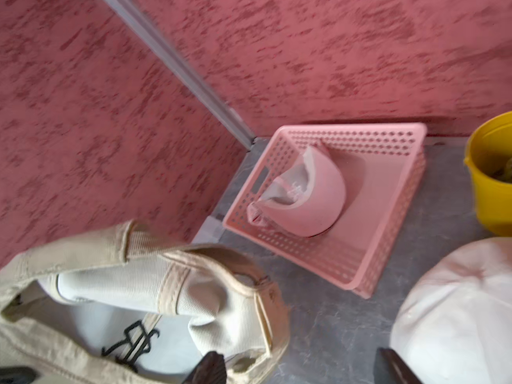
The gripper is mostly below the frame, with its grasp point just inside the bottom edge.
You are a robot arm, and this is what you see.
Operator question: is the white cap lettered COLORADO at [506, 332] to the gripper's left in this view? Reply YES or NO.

NO

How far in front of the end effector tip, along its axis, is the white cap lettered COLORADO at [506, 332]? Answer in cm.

8.5

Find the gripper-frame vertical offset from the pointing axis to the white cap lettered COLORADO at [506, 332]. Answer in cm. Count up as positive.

-8.1

